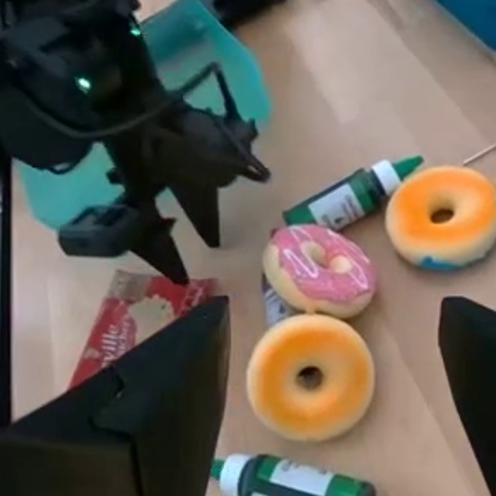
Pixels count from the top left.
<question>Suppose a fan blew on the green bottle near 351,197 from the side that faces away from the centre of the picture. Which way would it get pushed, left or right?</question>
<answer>Left.</answer>
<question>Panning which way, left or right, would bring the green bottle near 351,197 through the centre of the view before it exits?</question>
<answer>Right.</answer>
